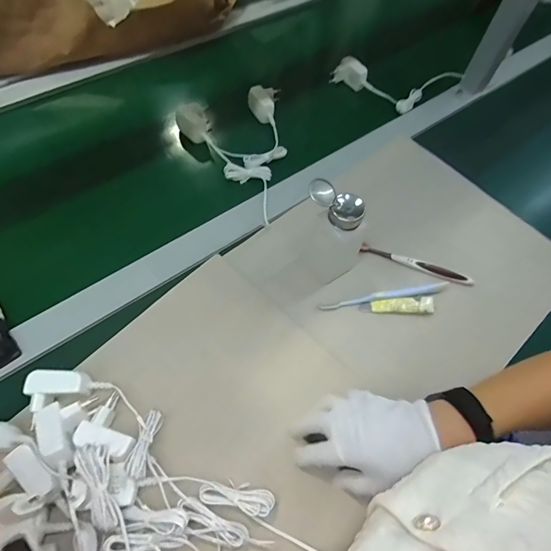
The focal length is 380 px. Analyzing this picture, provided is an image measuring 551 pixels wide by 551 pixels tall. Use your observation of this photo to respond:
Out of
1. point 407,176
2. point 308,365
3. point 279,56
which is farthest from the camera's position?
point 279,56

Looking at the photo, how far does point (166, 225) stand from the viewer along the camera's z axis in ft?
2.01

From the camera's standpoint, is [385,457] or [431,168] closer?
[385,457]

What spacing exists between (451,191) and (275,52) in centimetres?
89.9

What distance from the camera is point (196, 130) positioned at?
2.057 feet

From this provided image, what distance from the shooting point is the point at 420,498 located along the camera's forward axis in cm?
28.4

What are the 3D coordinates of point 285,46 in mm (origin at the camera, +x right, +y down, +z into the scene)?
(31, -744, 1216)

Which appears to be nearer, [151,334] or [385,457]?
[385,457]

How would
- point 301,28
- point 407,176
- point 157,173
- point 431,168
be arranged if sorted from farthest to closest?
point 301,28 → point 407,176 → point 431,168 → point 157,173

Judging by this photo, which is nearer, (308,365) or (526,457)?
(526,457)

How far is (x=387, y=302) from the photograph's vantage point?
20.15 inches

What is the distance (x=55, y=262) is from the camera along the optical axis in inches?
23.84

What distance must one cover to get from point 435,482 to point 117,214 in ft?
1.84

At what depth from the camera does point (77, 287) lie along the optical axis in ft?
2.03

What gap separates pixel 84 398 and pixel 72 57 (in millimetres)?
621

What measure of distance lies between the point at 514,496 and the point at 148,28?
0.86 m

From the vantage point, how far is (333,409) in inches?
15.57

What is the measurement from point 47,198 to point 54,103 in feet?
0.68

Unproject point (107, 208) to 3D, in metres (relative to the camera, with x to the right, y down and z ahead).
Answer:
(-0.273, -0.108, 0.608)

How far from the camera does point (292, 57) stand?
1.10 meters

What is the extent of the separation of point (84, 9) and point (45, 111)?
9.08 inches

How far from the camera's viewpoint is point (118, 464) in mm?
376

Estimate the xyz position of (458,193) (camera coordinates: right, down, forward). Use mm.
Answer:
(338, -151, 691)
